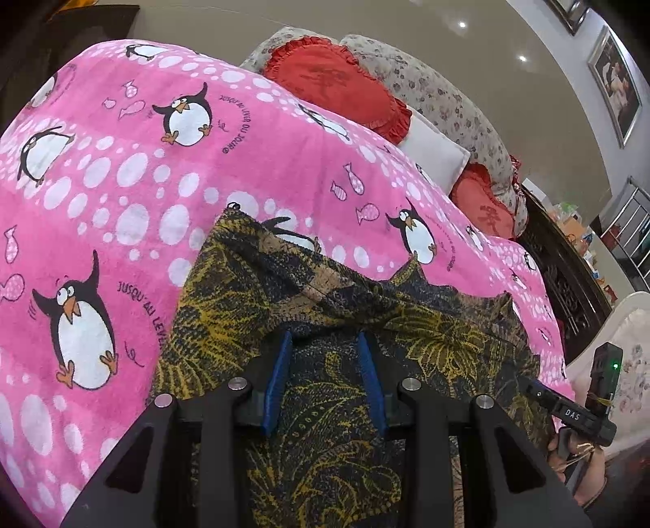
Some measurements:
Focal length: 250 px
1. Can you tell me which is farther away, the point at column 499, row 111 or the point at column 213, row 154?
point at column 499, row 111
2. Can you tell me which is farther away, the point at column 316, row 78 or the point at column 436, row 258?
point at column 316, row 78
3. Can you tell me which is farther away, the point at column 278, row 286 or the point at column 395, row 248?
point at column 395, row 248
4. Depth reading at the point at column 401, row 230 (cm)?
18.3
